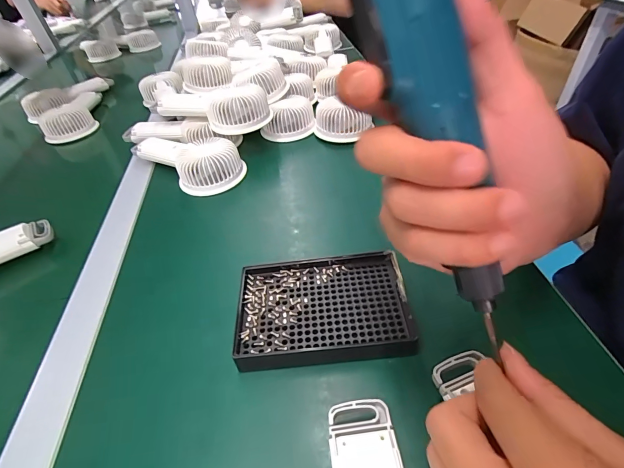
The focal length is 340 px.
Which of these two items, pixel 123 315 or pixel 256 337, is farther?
pixel 123 315

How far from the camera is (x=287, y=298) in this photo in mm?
293

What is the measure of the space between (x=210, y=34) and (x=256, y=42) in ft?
0.779

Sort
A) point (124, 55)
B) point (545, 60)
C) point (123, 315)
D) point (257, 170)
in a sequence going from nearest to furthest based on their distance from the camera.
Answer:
point (123, 315)
point (257, 170)
point (124, 55)
point (545, 60)

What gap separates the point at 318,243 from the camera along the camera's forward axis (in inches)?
14.10

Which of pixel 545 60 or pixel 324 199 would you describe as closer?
pixel 324 199

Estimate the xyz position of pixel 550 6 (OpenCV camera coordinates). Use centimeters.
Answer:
(106.6, -101.5, 151.4)

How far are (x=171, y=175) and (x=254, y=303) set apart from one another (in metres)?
0.279

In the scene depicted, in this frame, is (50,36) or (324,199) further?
(50,36)

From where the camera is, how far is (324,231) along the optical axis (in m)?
0.366

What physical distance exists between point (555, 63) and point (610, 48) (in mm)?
1502

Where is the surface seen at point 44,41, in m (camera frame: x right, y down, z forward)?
(-0.780, -0.561, 0.990)

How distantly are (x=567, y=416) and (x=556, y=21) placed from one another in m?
1.969

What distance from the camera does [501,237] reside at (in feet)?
0.460

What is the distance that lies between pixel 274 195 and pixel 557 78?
1.564m

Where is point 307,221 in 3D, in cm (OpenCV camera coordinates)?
(-0.5, -1.4, 38.2)

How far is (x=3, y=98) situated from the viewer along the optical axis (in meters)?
0.864

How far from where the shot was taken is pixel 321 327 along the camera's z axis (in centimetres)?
27.1

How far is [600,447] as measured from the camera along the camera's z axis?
0.441 feet

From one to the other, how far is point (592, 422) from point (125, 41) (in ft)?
4.059

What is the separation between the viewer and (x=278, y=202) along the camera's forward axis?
0.413 m

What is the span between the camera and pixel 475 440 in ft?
0.468

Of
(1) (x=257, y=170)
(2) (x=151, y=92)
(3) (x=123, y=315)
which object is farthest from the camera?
(2) (x=151, y=92)
